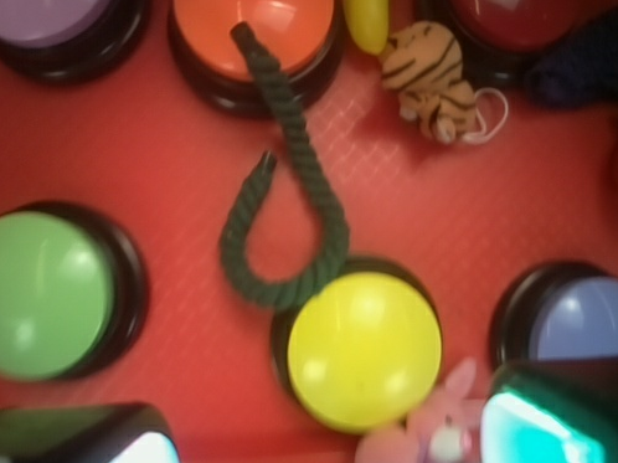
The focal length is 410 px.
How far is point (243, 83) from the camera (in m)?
0.181
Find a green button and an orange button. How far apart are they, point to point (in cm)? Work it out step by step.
Green button: pixel (35, 276), depth ~ 16.4 cm
Orange button: pixel (288, 14), depth ~ 17.4 cm
Offset in the image plane ~ 15.6 cm
Depth offset = 17.4 - 16.4 = 1.0 cm
Distance = sqrt(offset in the image plane**2 + depth offset**2) = sqrt(15.6**2 + 1.0**2) = 15.6 cm
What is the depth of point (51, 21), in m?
0.165
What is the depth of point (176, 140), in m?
0.198
